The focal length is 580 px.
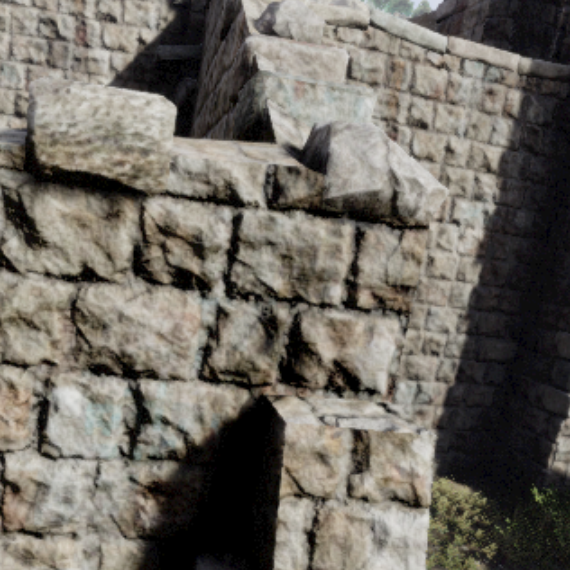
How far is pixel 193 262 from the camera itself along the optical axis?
298cm

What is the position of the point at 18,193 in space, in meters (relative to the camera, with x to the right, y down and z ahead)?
(-1.27, -0.42, 2.76)

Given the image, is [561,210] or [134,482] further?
[561,210]

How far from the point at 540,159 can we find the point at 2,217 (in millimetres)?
8860

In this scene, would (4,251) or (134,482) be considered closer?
(4,251)

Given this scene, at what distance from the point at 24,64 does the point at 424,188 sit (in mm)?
10435

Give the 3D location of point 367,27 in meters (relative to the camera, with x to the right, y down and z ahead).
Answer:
(1.06, -3.38, 8.47)

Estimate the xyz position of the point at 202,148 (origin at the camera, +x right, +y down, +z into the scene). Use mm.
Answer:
(-452, -703, 3208)

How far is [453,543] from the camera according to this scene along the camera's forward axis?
7.99 meters

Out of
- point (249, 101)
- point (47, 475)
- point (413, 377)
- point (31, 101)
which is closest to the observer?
point (31, 101)

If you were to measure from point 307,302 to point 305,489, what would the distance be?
1.00 m

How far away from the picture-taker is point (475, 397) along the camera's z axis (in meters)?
9.88

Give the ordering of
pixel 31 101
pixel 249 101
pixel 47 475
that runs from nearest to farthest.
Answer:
pixel 31 101, pixel 47 475, pixel 249 101

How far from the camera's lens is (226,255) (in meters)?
3.02

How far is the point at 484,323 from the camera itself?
9.74m

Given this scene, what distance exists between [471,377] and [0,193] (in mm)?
8596

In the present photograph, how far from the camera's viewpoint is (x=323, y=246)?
10.3ft

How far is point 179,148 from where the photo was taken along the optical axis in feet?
10.3

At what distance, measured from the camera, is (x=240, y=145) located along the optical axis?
3.45 meters

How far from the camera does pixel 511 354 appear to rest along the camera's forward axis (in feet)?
32.7

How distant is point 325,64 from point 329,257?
2.52 meters

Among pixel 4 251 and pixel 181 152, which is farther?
pixel 181 152

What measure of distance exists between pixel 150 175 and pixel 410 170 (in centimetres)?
135
